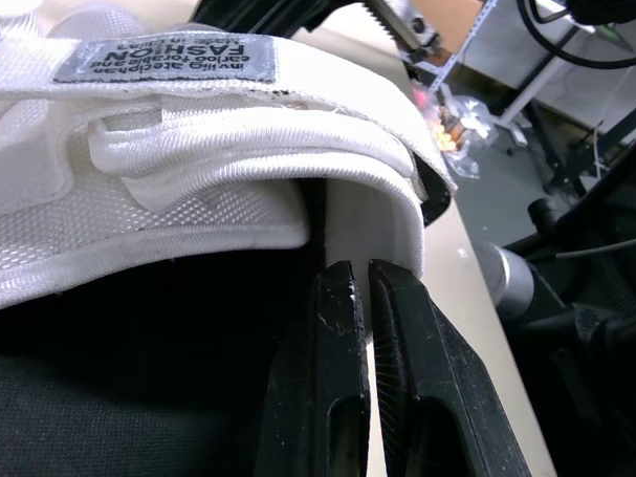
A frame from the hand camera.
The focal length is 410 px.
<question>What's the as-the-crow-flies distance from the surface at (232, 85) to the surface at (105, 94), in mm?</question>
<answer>25mm.</answer>
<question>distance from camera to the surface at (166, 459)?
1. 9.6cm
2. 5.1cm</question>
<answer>1. 9.6cm</answer>
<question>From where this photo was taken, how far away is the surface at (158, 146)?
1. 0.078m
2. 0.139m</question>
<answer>1. 0.078m</answer>
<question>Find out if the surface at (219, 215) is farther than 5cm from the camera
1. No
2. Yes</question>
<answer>2. Yes</answer>
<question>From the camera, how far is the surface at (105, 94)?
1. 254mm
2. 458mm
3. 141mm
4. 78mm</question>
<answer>4. 78mm</answer>
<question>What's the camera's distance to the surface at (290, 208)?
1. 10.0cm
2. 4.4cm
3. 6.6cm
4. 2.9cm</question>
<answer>1. 10.0cm</answer>
